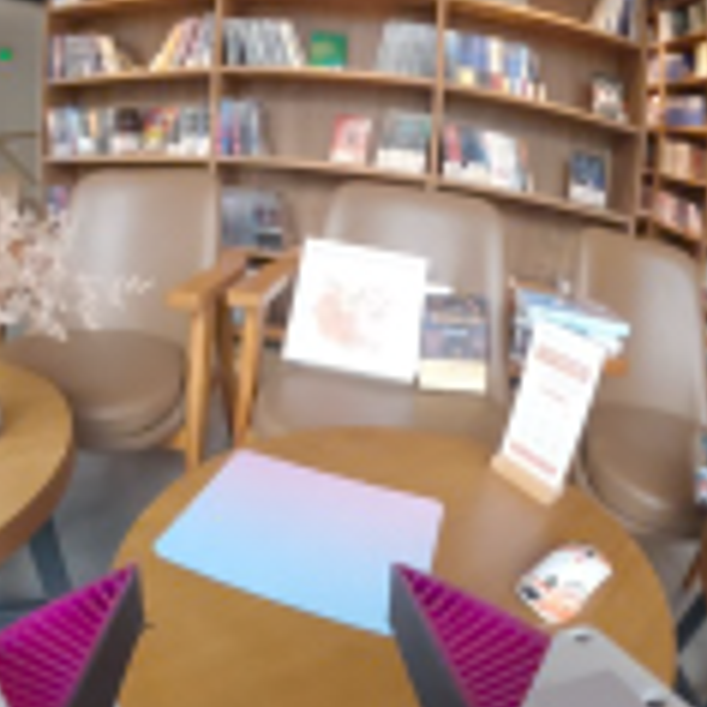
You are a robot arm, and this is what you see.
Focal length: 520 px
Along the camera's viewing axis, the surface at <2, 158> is 4.7 m out.
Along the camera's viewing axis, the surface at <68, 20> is 1.8 m out.
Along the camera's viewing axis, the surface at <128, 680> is 0.3 m out.
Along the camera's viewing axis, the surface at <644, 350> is 1.2 m out.
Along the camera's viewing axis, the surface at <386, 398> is 1.0 m out.
